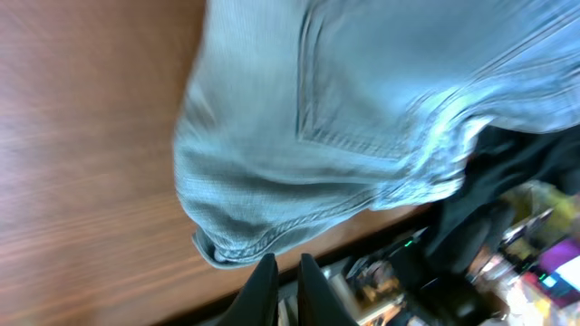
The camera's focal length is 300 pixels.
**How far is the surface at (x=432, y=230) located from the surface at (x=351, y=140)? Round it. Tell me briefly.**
37 centimeters

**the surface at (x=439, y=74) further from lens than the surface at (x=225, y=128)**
yes

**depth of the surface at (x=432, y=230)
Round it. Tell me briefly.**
About 51 centimeters from the camera.

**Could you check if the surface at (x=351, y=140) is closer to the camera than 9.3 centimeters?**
no

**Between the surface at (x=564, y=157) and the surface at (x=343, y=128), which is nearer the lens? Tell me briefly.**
The surface at (x=343, y=128), by the look of it.

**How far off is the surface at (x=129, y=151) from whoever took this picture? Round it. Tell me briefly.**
16 centimeters or so.

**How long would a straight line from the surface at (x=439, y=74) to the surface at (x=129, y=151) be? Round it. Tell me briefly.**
Best guess: 22 centimeters.

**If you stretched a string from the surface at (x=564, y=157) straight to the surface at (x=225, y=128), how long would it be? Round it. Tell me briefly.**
That's roughly 47 centimeters.

